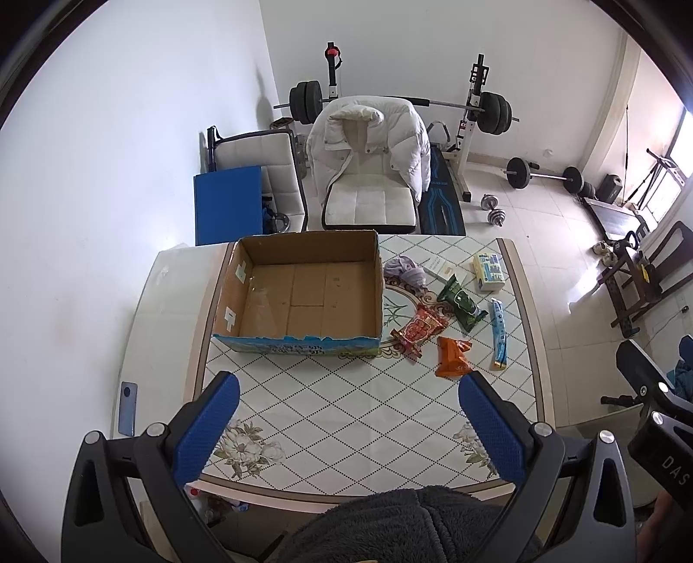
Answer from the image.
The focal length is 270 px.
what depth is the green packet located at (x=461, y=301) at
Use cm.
The green packet located at (x=461, y=301) has a depth from the camera of 58.0 cm.
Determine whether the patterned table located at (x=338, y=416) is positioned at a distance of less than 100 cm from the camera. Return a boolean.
true
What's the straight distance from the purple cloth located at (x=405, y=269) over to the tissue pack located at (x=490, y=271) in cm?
The real-world distance between the purple cloth located at (x=405, y=269) and the tissue pack located at (x=490, y=271) is approximately 23.0 cm.
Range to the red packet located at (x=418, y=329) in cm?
Relative to the camera, the red packet located at (x=418, y=329) sits at a depth of 56.8 cm.
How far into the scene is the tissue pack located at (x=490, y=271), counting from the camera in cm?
From where the picture was taken, the tissue pack located at (x=490, y=271) is about 61.4 cm away.
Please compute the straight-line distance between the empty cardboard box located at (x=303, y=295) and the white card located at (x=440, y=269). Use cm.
The 3D distance between the empty cardboard box located at (x=303, y=295) and the white card located at (x=440, y=269) comes to 34.9 cm.
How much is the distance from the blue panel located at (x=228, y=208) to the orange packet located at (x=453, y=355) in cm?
From the blue panel located at (x=228, y=208) to the orange packet located at (x=453, y=355) it is 100.0 cm.
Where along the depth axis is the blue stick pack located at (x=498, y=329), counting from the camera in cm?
From where the picture was taken, the blue stick pack located at (x=498, y=329) is about 55.3 cm away.
